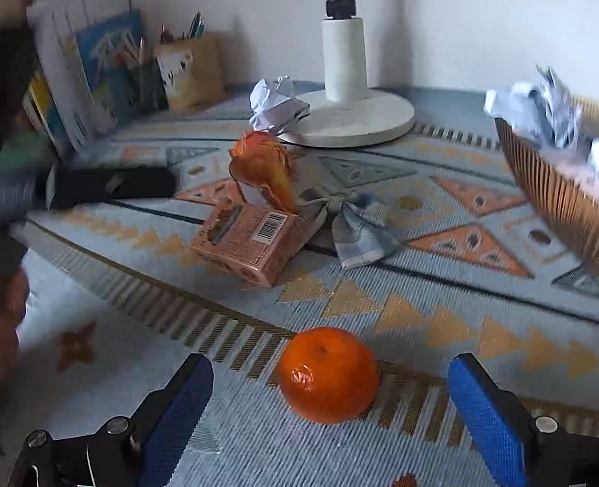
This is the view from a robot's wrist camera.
Which is the more distant of the mandarin @ 328,374 and the surface at 152,284? the surface at 152,284
Which is the more distant of the surface at 309,386 and the surface at 179,124? the surface at 179,124
Which is the more distant of the surface at 120,33 and the surface at 148,407? the surface at 120,33
